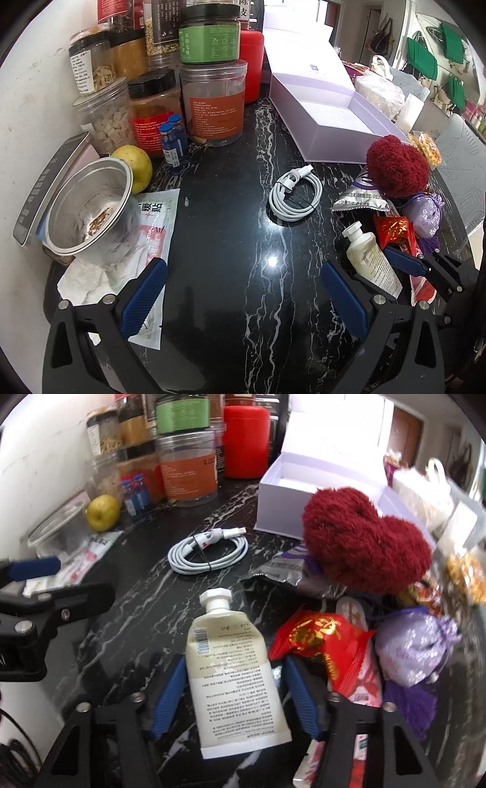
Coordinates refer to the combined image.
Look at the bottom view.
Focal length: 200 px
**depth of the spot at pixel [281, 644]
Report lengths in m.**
0.116

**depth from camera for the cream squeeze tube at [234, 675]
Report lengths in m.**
0.104

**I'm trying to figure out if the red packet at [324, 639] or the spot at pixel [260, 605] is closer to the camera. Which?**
red packet at [324, 639]

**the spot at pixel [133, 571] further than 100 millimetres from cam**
Yes.

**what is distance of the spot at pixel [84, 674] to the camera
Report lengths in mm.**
106

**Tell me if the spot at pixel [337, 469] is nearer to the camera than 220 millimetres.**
No.

